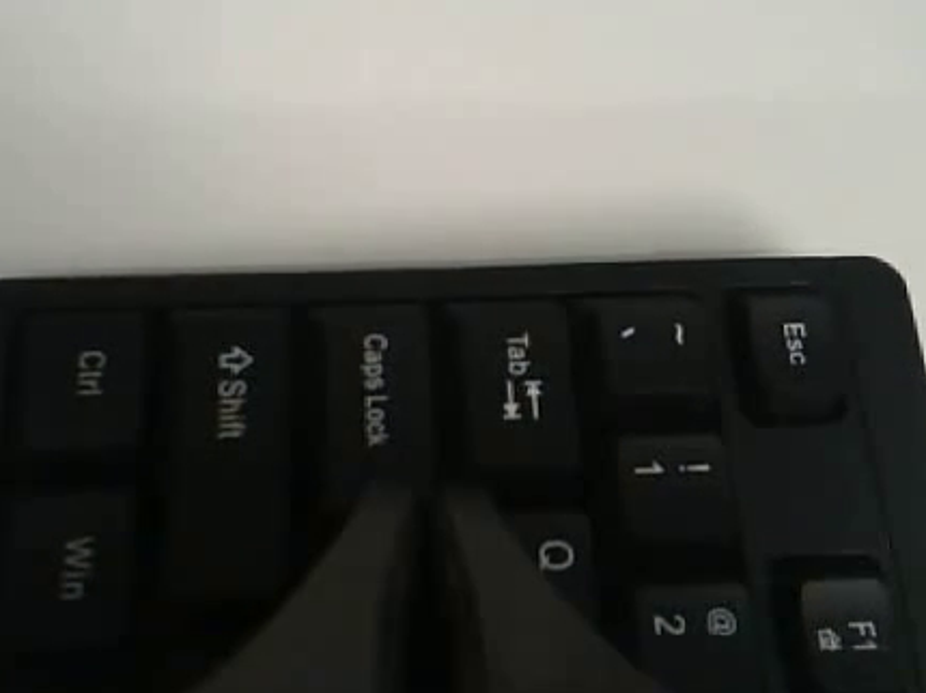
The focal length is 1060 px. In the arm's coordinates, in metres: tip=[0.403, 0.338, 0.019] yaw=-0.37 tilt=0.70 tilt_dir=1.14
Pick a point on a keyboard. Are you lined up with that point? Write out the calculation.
Keyboard: pixel (91, 384)
Going straight down, the gripper lands at: (408, 626)
Error right in the image ≈ -0.042 m
Error up in the image ≈ 0.029 m
Image right, in the arm's axes = (cos(yaw), sin(yaw)) = (cos(-0.37), sin(-0.37)) = (0.932, -0.362)
Image up, in the arm's axes = (-sin(yaw), cos(yaw)) = (0.362, 0.932)
Move = error right * image right + error up * image up = -0.042 * (0.932, -0.362) + 0.029 * (0.362, 0.932) = (-0.029, 0.042) m
New position = tip + move = (0.403, 0.338) + (-0.029, 0.042) = (0.374, 0.380) m
Distance to move = sqrt((-0.029)^2 + 0.042^2) = 0.051 m
Lined up (within 0.02 m)? 0.051 >= 0.02, so no
